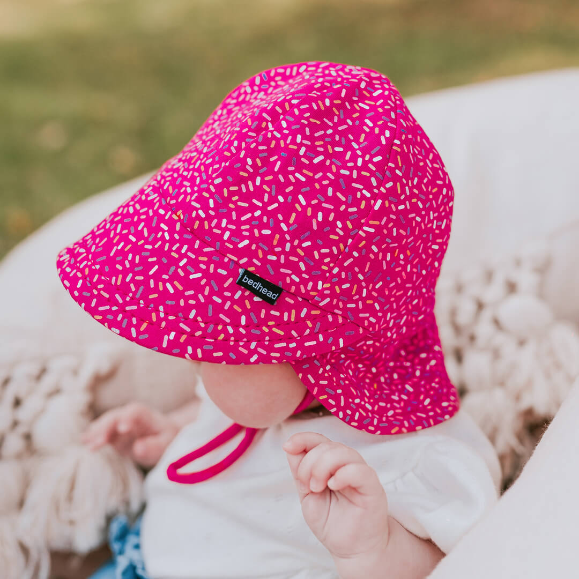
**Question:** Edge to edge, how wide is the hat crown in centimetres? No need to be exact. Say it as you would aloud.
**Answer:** sixteen centimetres

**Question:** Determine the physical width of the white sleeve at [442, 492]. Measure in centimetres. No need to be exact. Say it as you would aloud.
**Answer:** six centimetres

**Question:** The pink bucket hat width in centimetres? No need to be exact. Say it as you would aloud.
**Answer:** nineteen centimetres

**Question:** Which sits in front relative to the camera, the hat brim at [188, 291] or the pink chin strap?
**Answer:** the hat brim

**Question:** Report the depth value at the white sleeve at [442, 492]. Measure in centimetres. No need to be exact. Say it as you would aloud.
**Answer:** sixty-one centimetres

